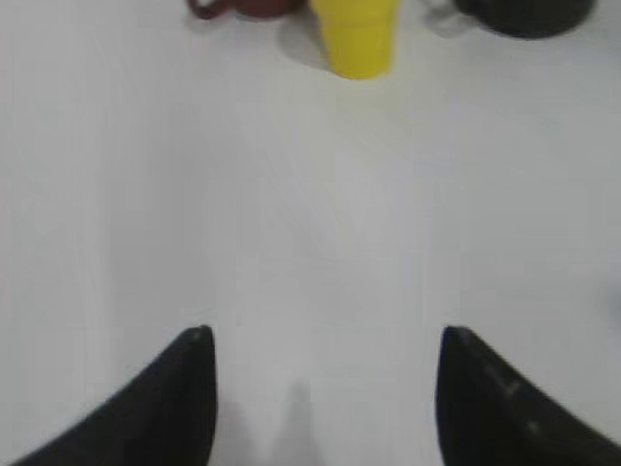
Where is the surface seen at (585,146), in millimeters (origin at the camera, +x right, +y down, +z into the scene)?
(165, -52, 345)

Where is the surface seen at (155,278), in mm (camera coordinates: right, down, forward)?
(-89, 26, 331)

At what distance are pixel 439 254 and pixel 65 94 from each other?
11.97 inches

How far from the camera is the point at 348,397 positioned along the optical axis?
0.913ft

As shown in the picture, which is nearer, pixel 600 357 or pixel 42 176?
pixel 600 357

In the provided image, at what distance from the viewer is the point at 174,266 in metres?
0.334

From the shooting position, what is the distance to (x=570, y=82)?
37.7 cm

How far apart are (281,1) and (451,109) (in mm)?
164

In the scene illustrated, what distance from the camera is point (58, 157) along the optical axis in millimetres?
396

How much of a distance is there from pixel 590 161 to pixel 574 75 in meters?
0.076

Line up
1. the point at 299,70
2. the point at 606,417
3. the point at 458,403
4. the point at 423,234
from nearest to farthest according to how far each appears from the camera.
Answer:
the point at 458,403, the point at 606,417, the point at 423,234, the point at 299,70

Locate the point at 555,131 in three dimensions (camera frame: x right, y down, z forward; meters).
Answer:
(0.151, -0.063, 0.355)

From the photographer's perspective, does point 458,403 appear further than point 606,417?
No

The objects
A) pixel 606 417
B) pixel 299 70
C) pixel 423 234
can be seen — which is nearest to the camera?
pixel 606 417

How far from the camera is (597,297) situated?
0.291 meters

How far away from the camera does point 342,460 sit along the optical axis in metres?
0.263

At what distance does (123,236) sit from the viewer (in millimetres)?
351

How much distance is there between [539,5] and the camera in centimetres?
38.3

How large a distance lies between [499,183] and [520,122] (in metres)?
0.053

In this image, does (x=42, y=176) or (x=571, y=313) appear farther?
(x=42, y=176)

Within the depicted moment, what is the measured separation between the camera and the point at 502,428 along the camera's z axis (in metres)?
0.085

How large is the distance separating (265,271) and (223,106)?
0.143 m

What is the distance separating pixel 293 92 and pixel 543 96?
167 millimetres
